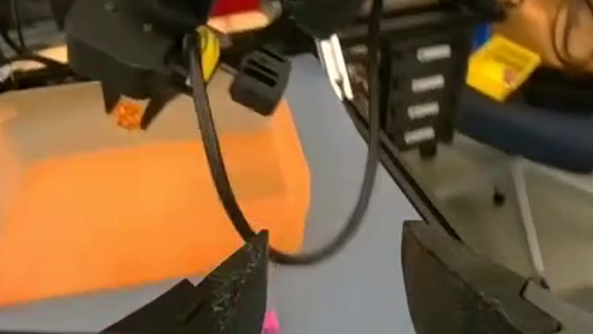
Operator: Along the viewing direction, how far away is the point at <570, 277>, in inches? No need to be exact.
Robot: 50 inches.
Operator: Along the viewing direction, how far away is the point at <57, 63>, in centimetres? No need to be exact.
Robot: 54 centimetres.
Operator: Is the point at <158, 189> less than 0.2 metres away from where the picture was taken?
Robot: No.
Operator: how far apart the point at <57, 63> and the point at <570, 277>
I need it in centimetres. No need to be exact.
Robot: 134 centimetres.
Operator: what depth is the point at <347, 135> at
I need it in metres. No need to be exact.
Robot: 0.44 metres.
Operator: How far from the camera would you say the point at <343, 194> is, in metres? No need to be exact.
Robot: 0.37 metres.
